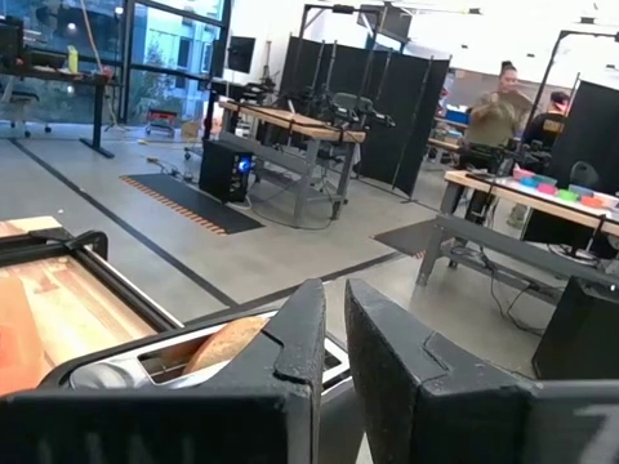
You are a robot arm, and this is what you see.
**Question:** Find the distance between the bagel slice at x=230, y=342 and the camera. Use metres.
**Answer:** 0.31 m.

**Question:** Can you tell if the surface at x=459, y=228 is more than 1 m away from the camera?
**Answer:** Yes.

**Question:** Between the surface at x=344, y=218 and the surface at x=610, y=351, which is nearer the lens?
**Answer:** The surface at x=610, y=351.

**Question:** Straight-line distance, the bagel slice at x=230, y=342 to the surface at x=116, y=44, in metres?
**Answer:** 4.18 m.

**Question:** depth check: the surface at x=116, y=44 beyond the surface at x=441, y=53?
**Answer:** No.

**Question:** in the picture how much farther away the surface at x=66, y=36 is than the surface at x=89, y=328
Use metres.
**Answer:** 2.95 m.

